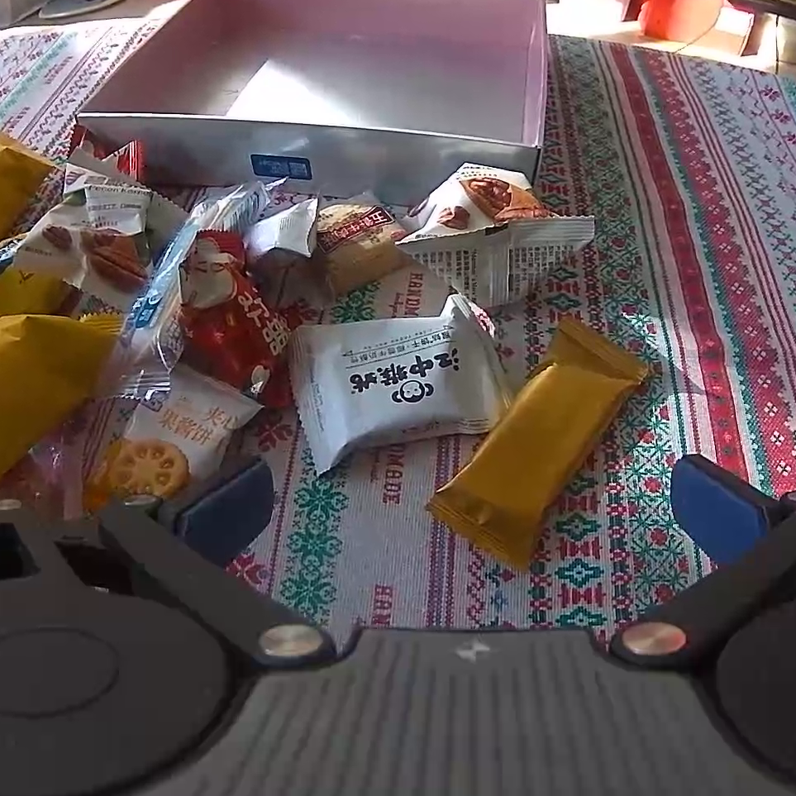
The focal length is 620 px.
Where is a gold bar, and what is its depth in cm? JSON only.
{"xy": [539, 426], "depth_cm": 22.1}
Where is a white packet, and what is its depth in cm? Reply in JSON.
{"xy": [402, 393], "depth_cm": 22.0}
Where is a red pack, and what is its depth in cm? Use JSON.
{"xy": [237, 319], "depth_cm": 21.3}
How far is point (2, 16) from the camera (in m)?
1.072
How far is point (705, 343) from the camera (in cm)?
26.8
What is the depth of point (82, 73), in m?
0.377
